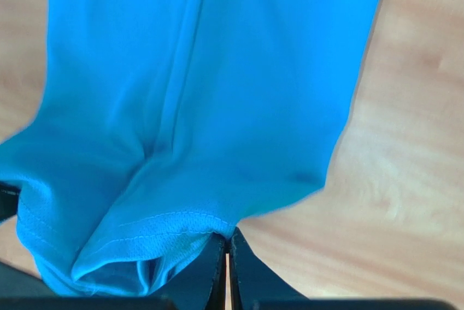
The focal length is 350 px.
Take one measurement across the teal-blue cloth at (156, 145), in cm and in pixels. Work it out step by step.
Real span ≈ 19.7 cm
Opposite edges: (0, 145), (334, 145)
Span in pixels = 334 − 0 = 334 px
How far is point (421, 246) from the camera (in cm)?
23.5
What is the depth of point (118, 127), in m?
0.24
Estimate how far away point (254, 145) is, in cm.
23.1
